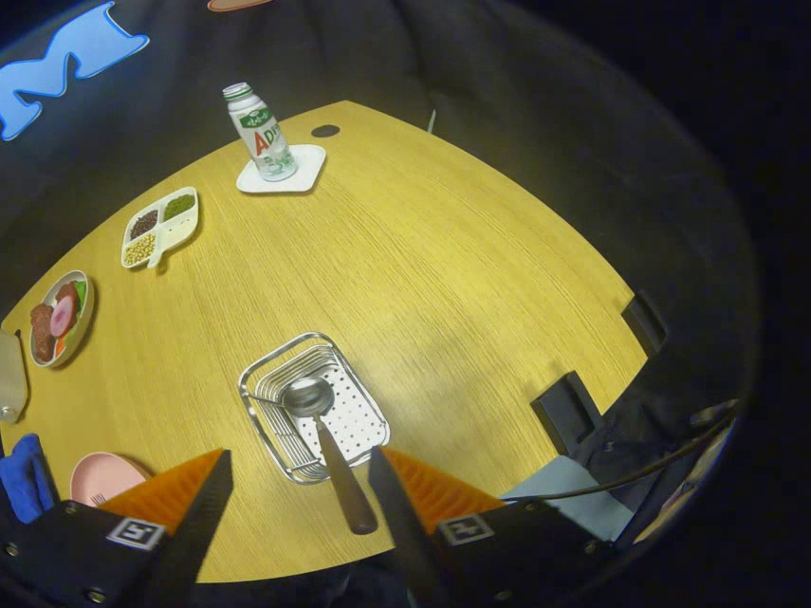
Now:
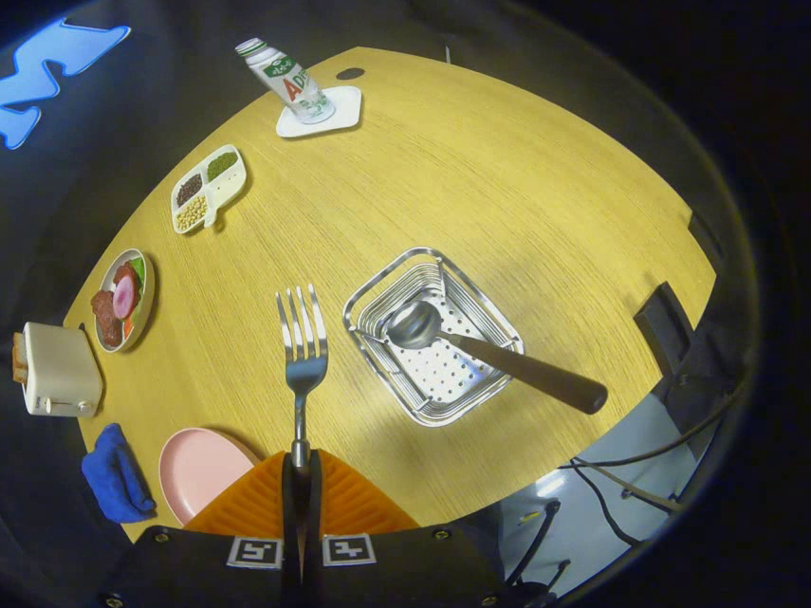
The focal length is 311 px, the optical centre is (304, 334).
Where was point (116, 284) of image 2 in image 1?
[57, 301]
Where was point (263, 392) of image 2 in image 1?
[173, 432]
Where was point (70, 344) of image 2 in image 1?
[4, 348]
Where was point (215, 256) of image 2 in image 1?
[151, 297]
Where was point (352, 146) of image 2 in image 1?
[298, 212]
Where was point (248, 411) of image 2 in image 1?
[158, 446]
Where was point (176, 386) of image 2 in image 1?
[95, 413]
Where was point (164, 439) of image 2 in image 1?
[78, 458]
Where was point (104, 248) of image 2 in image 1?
[53, 263]
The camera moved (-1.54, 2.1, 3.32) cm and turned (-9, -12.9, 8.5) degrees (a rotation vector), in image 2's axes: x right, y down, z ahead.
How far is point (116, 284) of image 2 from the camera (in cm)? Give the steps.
Same point in image 1: (57, 301)
Lens distortion: too large to triangulate
Depth by eye ≈ 52.0 cm
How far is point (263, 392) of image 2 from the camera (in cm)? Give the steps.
Same point in image 1: (173, 432)
Lens distortion: too large to triangulate
Depth by eye ≈ 32.1 cm
